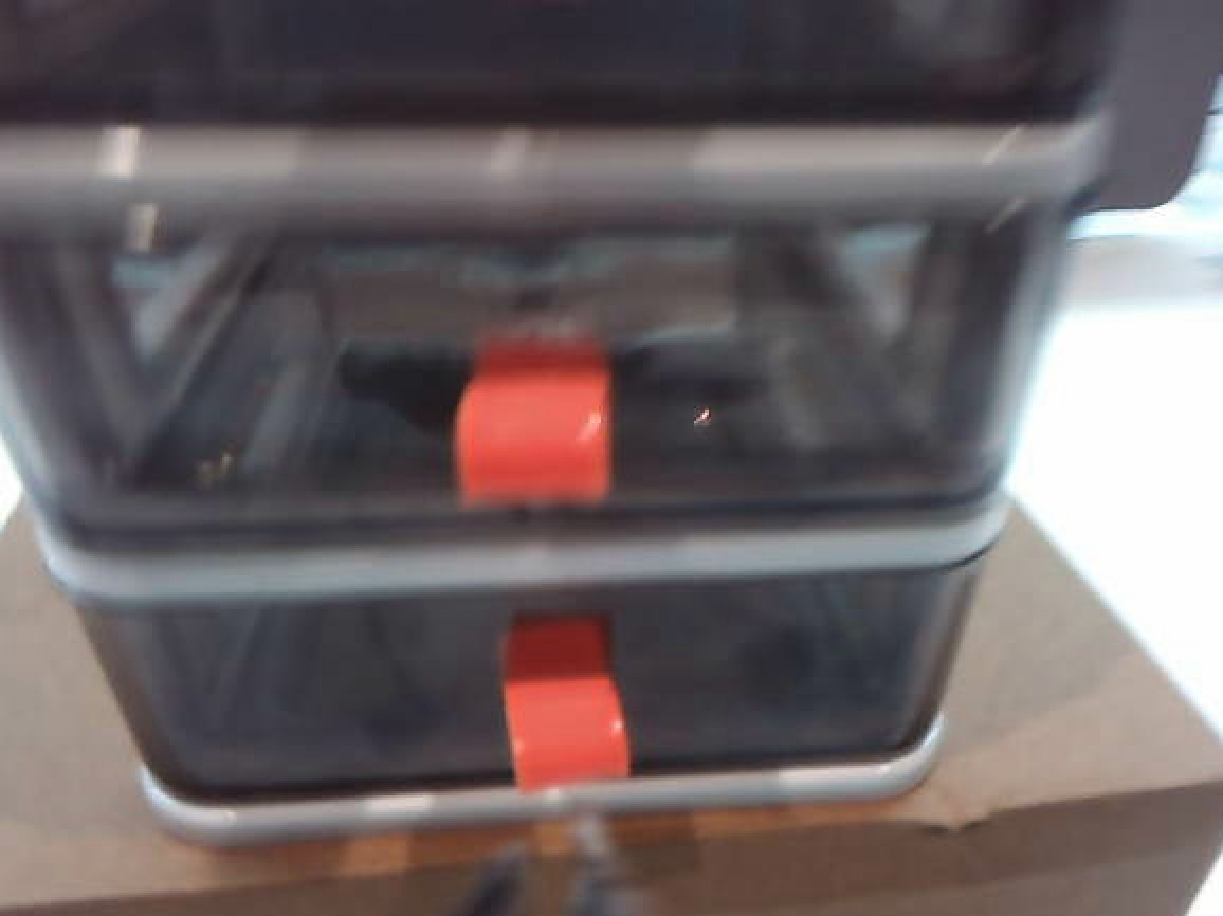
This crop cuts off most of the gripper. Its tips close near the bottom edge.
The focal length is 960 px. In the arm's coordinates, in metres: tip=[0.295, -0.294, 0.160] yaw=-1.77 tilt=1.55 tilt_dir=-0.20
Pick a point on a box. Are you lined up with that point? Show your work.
Box: at (1029, 883)
Where the gripper would land if it went straight down: below the picture
Offset right in the picture ≈ 0.081 m
Offset up in the picture ≈ 0.056 m
Picture right, in the arm's axes = (cos(yaw), sin(yaw)) = (cos(-1.77), sin(-1.77)) = (-0.198, -0.980)
Picture up, in the arm's axes = (-sin(yaw), cos(yaw)) = (0.980, -0.198)
Move = offset right × picture right + offset up × picture up = 0.081 × (-0.198, -0.980) + 0.056 × (0.980, -0.198) = (0.039, -0.090) m
New position = tip + move = (0.295, -0.294) + (0.039, -0.090) = (0.334, -0.384) m
Length of the move = √(0.039² + (-0.090)²) = 0.098 m
Lined up (within 0.02 m)? 0.098 ≥ 0.02, so no
